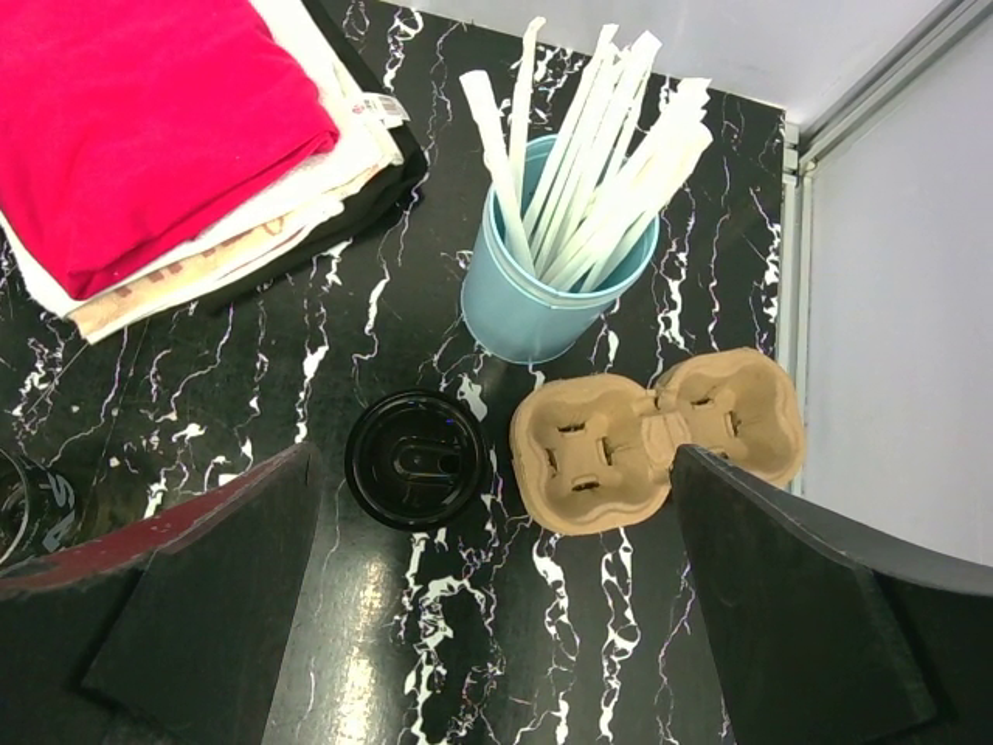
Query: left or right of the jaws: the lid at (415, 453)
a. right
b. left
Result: b
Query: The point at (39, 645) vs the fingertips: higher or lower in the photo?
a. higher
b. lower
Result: b
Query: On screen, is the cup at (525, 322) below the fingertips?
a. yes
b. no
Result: b
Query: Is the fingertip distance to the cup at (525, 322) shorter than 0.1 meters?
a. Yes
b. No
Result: b
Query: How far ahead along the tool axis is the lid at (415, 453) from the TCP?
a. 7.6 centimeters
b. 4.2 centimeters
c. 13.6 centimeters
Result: c
